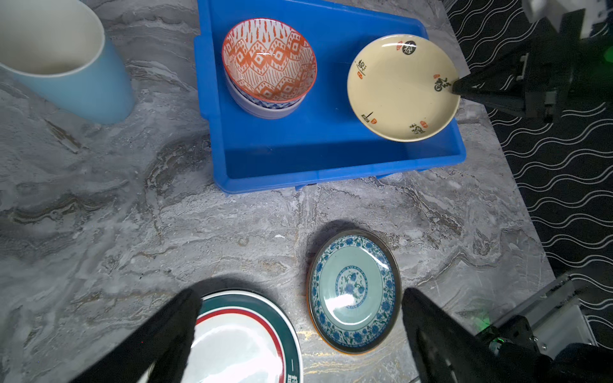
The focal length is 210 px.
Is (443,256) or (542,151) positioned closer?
(443,256)

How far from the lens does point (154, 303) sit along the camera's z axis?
0.809 ft

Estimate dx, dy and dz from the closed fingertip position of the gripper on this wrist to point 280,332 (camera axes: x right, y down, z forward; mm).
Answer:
(-25, 125, 170)

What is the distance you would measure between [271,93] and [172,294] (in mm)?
271

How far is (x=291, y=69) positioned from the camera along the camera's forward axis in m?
0.313

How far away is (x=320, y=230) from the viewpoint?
33.3cm

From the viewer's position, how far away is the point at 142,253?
0.254 meters

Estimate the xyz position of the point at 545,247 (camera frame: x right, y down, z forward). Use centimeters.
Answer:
(59.7, 15.7, 52.4)

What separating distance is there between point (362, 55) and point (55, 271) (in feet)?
1.445

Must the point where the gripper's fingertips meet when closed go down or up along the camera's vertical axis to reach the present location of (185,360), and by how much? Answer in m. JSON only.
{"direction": "down", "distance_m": 0.022}

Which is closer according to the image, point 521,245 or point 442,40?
point 521,245

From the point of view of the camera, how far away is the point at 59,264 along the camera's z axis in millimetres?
229

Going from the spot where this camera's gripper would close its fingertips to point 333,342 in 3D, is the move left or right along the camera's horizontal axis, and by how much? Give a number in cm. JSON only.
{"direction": "right", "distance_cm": 4.3}

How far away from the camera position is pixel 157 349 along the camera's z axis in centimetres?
7.9

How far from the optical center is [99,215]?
0.818ft

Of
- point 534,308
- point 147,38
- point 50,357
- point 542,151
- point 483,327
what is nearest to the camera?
point 50,357

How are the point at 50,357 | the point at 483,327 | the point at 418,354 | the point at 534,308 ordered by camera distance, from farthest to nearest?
the point at 534,308
the point at 483,327
the point at 50,357
the point at 418,354

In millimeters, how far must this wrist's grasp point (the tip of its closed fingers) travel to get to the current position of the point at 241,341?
219

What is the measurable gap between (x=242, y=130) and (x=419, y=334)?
12.00 inches

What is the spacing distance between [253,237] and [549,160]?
0.675m

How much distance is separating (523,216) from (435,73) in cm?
42.9

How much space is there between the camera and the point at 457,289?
15.18 inches

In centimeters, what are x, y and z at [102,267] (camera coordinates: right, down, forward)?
(-22.1, 9.3, 23.9)

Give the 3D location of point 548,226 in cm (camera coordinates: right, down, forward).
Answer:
(59.2, 10.7, 51.4)

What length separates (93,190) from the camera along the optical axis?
0.829 ft

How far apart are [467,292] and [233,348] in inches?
16.07
